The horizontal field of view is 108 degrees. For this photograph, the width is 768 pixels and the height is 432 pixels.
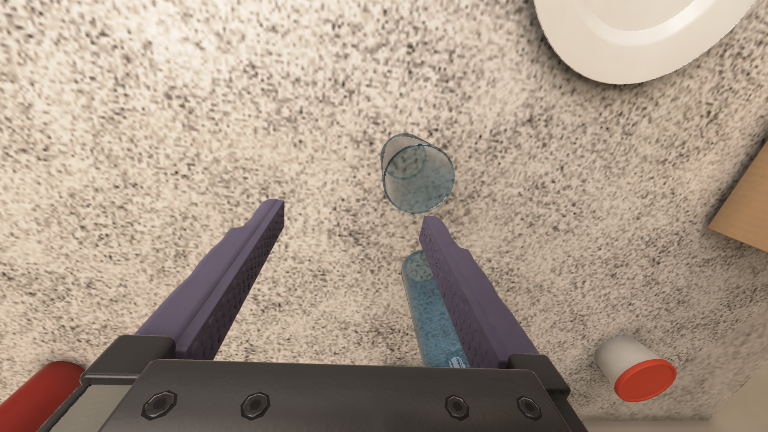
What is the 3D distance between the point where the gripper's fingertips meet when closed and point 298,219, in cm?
23.8

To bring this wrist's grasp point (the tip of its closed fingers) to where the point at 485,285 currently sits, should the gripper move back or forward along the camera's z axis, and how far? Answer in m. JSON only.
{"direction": "back", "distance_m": 0.057}

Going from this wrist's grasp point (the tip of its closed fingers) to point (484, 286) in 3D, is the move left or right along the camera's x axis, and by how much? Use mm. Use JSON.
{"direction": "right", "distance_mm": 56}

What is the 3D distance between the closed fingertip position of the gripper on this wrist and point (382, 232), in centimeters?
23.7

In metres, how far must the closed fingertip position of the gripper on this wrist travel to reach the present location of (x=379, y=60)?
0.229

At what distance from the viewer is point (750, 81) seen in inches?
14.10

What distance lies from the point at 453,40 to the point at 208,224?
379 millimetres

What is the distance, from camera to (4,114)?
303 millimetres

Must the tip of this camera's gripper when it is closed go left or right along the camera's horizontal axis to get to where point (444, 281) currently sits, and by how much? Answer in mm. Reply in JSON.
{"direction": "right", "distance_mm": 44}

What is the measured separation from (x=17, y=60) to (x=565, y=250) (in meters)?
0.712

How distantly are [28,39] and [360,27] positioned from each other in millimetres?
330

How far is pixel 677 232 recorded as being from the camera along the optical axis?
17.70 inches

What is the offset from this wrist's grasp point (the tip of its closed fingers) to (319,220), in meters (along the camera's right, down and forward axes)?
(-0.072, 0.003, 0.220)

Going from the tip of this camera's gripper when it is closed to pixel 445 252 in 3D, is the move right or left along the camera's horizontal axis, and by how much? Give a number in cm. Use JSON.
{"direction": "right", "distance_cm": 4.6}

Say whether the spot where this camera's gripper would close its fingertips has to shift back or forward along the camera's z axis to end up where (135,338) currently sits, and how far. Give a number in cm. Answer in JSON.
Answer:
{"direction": "back", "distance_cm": 10.3}

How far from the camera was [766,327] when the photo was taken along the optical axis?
571mm

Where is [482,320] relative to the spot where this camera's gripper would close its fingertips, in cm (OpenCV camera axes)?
(5.0, 3.2, -7.5)

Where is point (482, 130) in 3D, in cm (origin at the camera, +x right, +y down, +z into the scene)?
(12.5, -10.8, 35.5)

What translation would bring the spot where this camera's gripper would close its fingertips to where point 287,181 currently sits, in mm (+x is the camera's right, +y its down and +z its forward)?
(-107, -47, 193)

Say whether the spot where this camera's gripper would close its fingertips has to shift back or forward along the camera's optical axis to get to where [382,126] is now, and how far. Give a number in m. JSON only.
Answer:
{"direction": "forward", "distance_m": 0.175}
